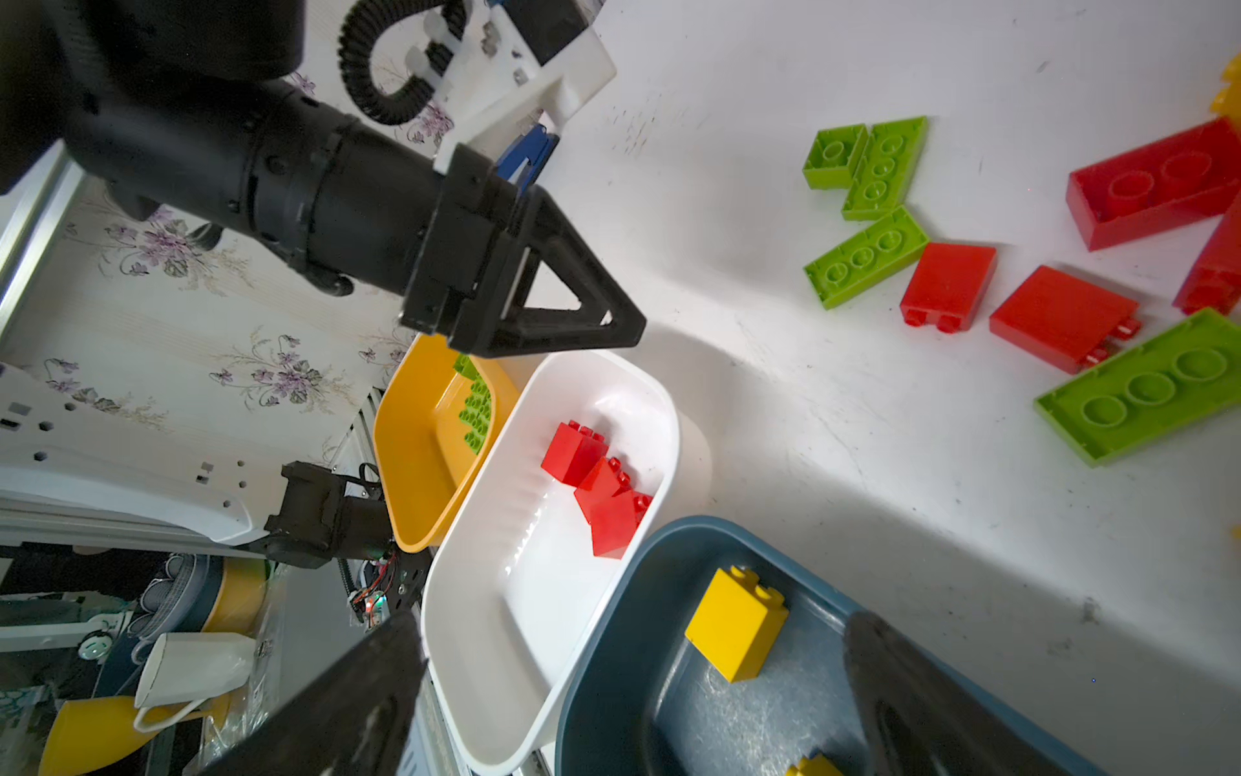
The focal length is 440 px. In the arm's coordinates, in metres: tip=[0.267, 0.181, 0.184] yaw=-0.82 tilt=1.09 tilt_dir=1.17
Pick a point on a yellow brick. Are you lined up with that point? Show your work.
Yellow brick: at (739, 618)
Spot straight below the gripper: (838, 625)
Error right in the image: about -0.038 m
Error up in the image: about 0.003 m
Image right, in the arm's axes = (cos(yaw), sin(yaw)) = (cos(-0.82), sin(-0.82)) = (0.682, -0.731)
Image up, in the arm's axes = (-sin(yaw), cos(yaw)) = (0.731, 0.682)
Move = error right * image right + error up * image up = -0.038 * (0.682, -0.731) + 0.003 * (0.731, 0.682) = (-0.024, 0.030) m
Goal = tip + move = (0.267, 0.181) + (-0.024, 0.030) = (0.243, 0.211) m
Distance to move = sqrt((-0.024)^2 + 0.030^2) = 0.038 m
Lined up (within 0.02 m)? 0.038 >= 0.02, so no
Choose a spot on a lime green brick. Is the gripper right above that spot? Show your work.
Lime green brick: at (894, 143)
Spot straight below the gripper: (838, 625)
Error right in the image: about 0.095 m
Error up in the image: about 0.262 m
Image right, in the arm's axes = (cos(yaw), sin(yaw)) = (cos(-0.82), sin(-0.82)) = (0.682, -0.731)
Image up, in the arm's axes = (-sin(yaw), cos(yaw)) = (0.731, 0.682)
Move = error right * image right + error up * image up = 0.095 * (0.682, -0.731) + 0.262 * (0.731, 0.682) = (0.256, 0.109) m
Goal = tip + move = (0.267, 0.181) + (0.256, 0.109) = (0.523, 0.290) m
Distance to move = sqrt(0.256^2 + 0.109^2) = 0.278 m
Lined up (within 0.02 m)? 0.278 >= 0.02, so no
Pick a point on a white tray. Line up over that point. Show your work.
White tray: at (519, 586)
Spot straight below the gripper: (838, 625)
Error right in the image: about -0.254 m
Error up in the image: about 0.029 m
Image right, in the arm's axes = (cos(yaw), sin(yaw)) = (cos(-0.82), sin(-0.82)) = (0.682, -0.731)
Image up, in the arm's axes = (-sin(yaw), cos(yaw)) = (0.731, 0.682)
Move = error right * image right + error up * image up = -0.254 * (0.682, -0.731) + 0.029 * (0.731, 0.682) = (-0.152, 0.205) m
Goal = tip + move = (0.267, 0.181) + (-0.152, 0.205) = (0.115, 0.386) m
Distance to move = sqrt((-0.152)^2 + 0.205^2) = 0.255 m
Lined up already (within 0.02 m)? 0.255 >= 0.02, so no
